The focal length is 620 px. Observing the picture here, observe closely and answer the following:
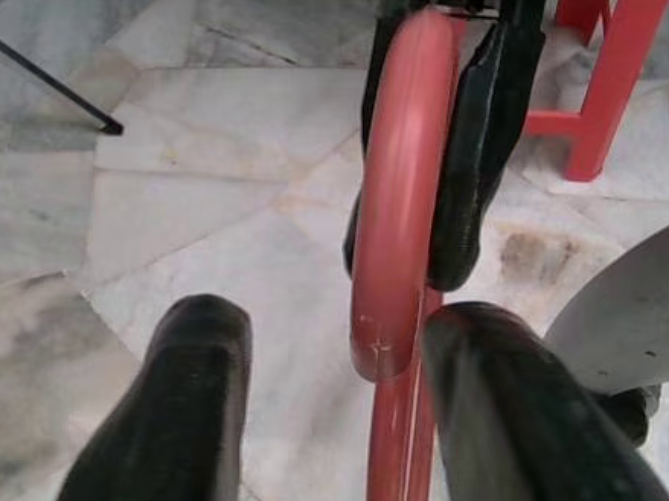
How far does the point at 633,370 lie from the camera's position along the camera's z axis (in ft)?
1.30

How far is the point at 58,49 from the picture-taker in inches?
46.21

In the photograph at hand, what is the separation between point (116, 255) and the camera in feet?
3.12

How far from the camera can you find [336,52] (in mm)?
1143

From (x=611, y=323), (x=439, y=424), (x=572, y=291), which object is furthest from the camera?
(x=572, y=291)

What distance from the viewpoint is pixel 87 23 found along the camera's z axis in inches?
47.44

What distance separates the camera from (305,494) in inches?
30.52

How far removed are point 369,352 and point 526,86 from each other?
3.34 inches

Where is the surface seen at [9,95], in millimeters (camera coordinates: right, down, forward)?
(-591, -284, 1119)

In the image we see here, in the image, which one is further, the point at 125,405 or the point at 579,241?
the point at 579,241

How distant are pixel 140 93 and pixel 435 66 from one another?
1.11 m

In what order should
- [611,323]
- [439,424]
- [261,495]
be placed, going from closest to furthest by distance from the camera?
1. [439,424]
2. [611,323]
3. [261,495]

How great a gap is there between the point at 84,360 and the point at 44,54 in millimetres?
638

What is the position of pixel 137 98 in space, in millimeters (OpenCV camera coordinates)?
(-348, -270, 1106)

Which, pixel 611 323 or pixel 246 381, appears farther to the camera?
pixel 611 323

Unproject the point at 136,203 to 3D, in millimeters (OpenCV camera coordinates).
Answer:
(-319, -75, 997)

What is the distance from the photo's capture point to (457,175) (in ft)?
0.48

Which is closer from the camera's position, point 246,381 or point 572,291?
point 246,381

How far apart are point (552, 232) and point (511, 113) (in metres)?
0.85

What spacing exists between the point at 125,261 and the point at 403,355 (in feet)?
2.99

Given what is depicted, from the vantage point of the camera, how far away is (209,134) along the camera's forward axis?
1.06m

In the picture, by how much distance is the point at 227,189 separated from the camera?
100.5 centimetres

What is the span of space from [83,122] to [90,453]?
44.29 inches
